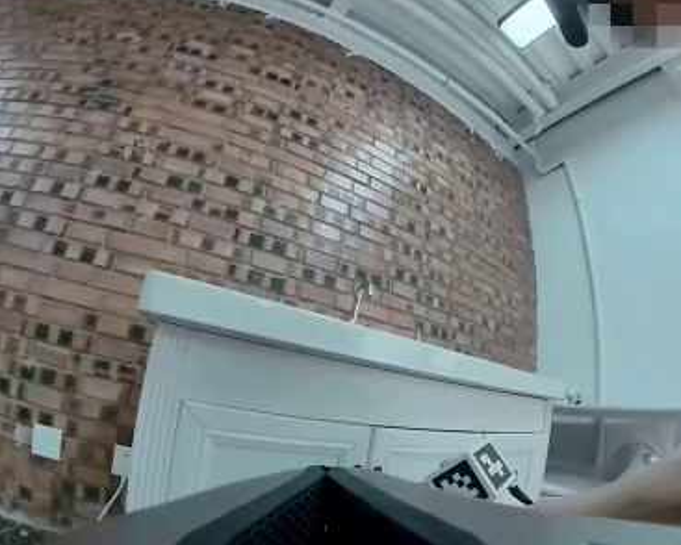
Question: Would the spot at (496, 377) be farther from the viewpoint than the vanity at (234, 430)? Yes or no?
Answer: Yes

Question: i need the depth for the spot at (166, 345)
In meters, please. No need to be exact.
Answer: 0.30m

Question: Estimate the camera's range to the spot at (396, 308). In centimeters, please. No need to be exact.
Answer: 107cm

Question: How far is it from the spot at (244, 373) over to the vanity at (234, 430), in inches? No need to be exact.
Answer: 3in

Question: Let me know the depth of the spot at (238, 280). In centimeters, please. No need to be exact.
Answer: 82cm

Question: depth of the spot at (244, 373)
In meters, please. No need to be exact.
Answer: 0.33m

